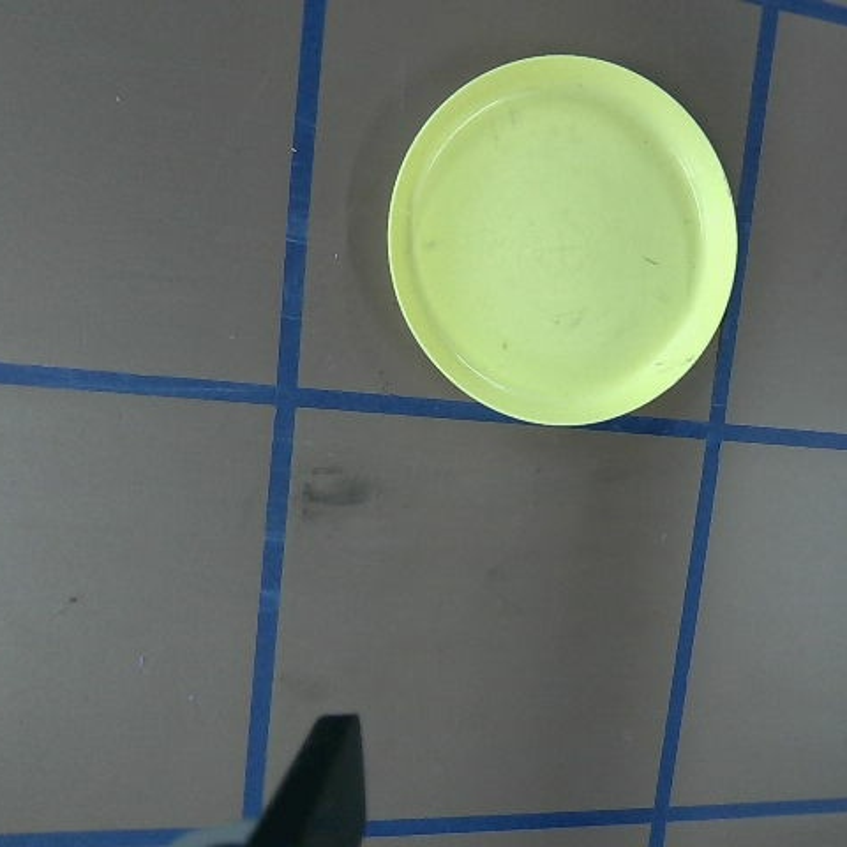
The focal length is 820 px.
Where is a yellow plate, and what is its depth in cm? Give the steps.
Location: (562, 237)
Edge pixels: (562, 55), (562, 426)
Span in pixels = 426 - 55 = 371 px
Actual span ≈ 18.7 cm
Distance = focal length × actual span / span in pixels = 820 × 18.7 / 371 = 41.3 cm
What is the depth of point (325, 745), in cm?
13.1
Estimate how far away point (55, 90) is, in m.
0.367
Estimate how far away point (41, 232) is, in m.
0.374
